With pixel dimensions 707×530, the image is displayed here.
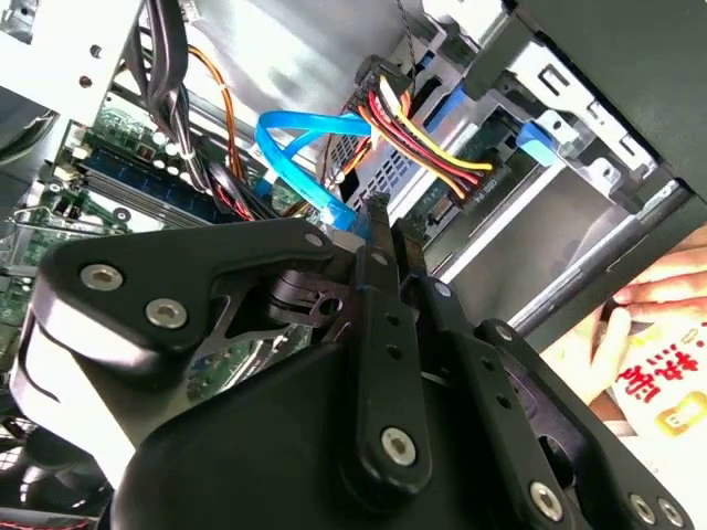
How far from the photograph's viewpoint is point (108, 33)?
122 mm

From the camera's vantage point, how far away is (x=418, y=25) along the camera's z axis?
0.249m

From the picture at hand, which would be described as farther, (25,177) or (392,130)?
(25,177)

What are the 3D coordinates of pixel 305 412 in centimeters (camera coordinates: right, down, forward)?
(-0.7, 2.4, 7.0)

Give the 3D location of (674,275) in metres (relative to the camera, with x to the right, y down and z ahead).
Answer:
(0.290, 0.011, 0.390)

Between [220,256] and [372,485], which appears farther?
[220,256]

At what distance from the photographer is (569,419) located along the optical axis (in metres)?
0.096

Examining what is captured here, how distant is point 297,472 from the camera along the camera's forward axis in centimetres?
6.1

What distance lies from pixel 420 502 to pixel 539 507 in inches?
0.68

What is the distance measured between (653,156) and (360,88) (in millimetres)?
116

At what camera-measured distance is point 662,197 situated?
0.592ft

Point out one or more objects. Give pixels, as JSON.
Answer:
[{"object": "blue flat cable", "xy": [293, 145]}]

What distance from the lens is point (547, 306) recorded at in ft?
0.680

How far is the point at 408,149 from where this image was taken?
16.8cm

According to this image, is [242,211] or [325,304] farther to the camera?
[242,211]

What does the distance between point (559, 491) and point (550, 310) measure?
15.3 centimetres

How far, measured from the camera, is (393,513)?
0.061 m

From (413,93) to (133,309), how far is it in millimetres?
192
